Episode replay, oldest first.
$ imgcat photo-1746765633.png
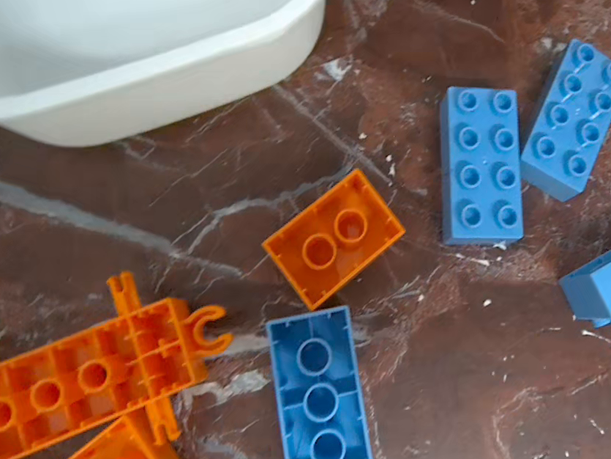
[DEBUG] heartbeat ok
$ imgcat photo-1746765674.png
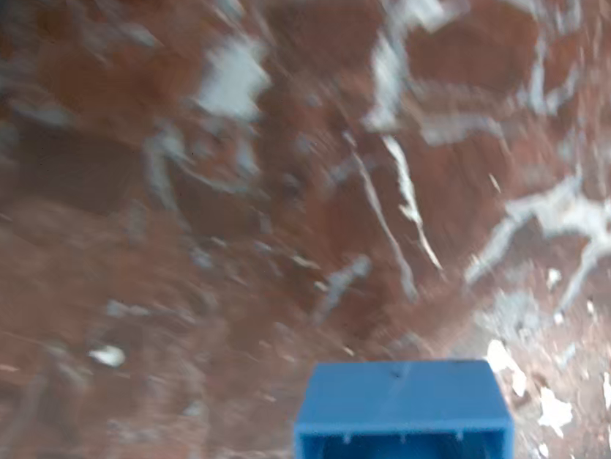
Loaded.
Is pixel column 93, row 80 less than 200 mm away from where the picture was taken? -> Yep.
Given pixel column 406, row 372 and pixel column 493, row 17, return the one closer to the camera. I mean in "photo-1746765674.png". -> Pixel column 406, row 372.
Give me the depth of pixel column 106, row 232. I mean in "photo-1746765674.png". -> 145 mm.
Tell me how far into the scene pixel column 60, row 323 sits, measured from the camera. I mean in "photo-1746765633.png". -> 224 mm.
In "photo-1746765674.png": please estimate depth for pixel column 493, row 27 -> 120 mm.
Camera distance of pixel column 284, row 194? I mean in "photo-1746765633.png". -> 226 mm.
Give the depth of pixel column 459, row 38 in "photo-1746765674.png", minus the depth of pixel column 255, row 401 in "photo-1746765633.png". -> -91 mm.
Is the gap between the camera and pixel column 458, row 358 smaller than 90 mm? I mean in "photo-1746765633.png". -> Nope.
